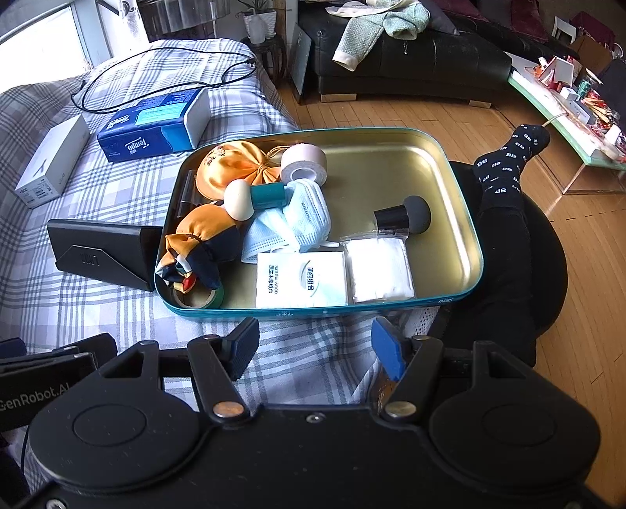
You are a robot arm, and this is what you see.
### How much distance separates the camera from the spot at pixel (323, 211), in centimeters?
26.3

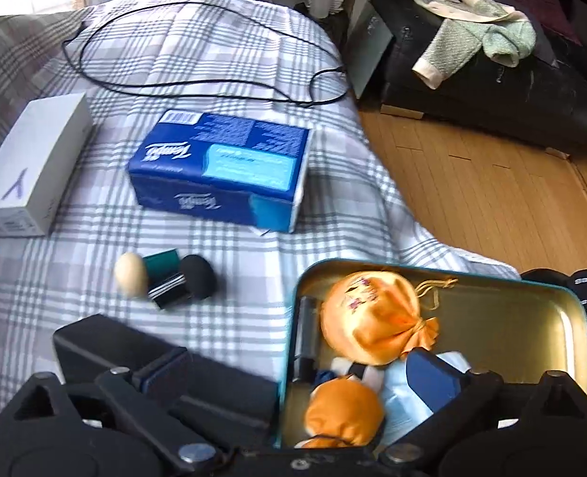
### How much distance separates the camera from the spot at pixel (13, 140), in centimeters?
30.3

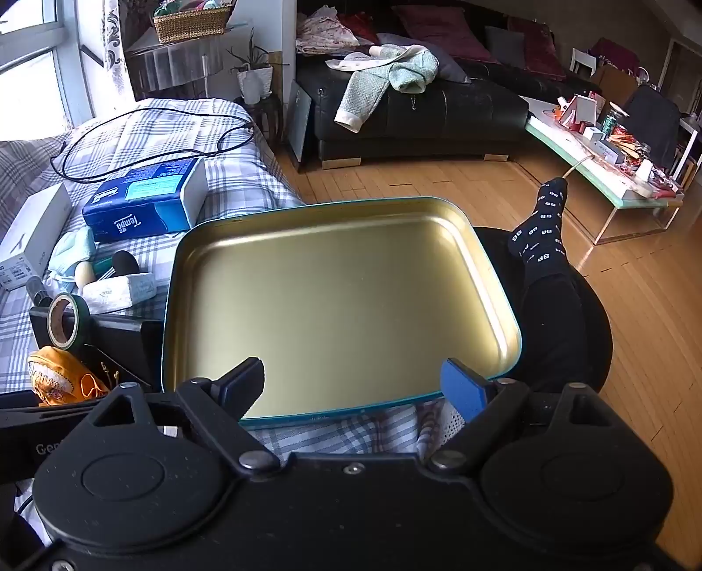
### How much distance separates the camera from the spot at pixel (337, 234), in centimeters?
34.4

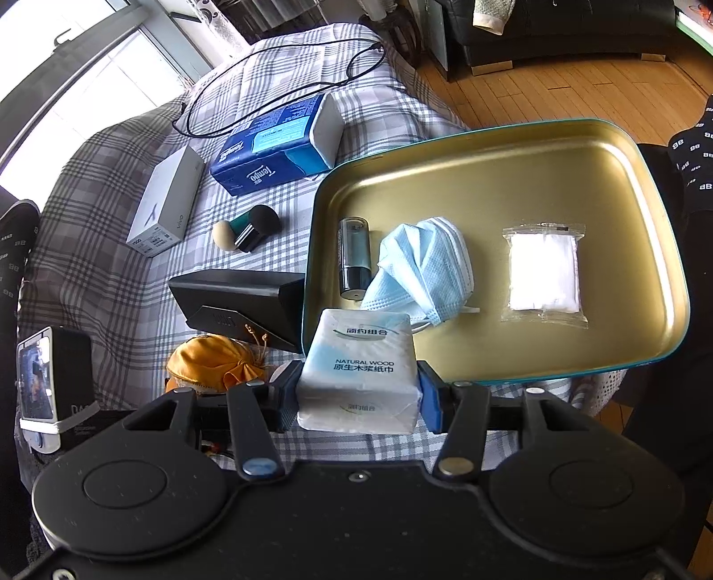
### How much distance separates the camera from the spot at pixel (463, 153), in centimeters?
27.6

